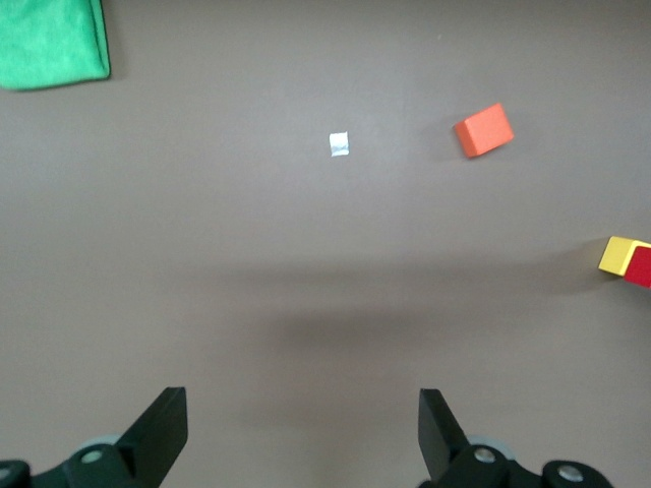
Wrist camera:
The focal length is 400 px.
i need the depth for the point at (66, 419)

Close to 64.2cm.

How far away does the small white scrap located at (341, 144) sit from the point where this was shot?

I'd say 55.3cm.

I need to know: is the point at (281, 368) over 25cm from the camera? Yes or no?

Yes

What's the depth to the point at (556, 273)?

Roughly 57.2cm from the viewpoint.

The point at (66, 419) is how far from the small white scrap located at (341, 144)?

Best guess: 62.5cm.

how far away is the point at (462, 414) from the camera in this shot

61.0cm.

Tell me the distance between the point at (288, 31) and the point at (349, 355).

That's roughly 47.1cm.

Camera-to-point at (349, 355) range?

Maybe 60.3cm.

